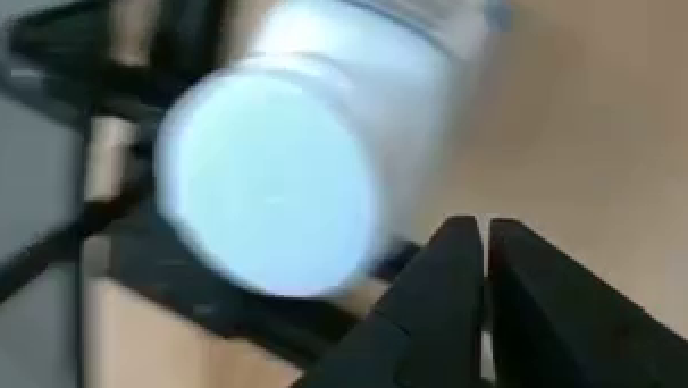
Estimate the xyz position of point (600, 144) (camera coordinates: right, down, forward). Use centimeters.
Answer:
(6.5, -1.2, 17.9)

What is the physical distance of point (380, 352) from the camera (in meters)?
0.067

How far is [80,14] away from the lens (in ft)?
0.893

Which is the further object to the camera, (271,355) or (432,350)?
(271,355)

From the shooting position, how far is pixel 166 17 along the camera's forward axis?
0.799 feet

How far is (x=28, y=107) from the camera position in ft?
4.559

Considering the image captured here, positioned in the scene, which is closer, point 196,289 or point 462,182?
point 462,182

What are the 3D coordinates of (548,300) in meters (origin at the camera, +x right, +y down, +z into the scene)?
(0.021, 0.011, 0.077)

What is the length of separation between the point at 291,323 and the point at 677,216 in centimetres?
15.0

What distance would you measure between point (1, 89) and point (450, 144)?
4.529 feet

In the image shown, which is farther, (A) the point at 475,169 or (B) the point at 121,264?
(B) the point at 121,264

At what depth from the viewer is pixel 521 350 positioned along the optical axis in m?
0.083

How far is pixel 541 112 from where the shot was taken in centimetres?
18.1

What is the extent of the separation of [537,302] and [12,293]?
12.5cm

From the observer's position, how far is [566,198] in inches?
7.44

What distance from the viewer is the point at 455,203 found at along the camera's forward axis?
20.2cm

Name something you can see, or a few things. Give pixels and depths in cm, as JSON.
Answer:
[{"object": "white bottle", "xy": [309, 148], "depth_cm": 12.0}]

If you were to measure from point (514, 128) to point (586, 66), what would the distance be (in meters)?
0.025
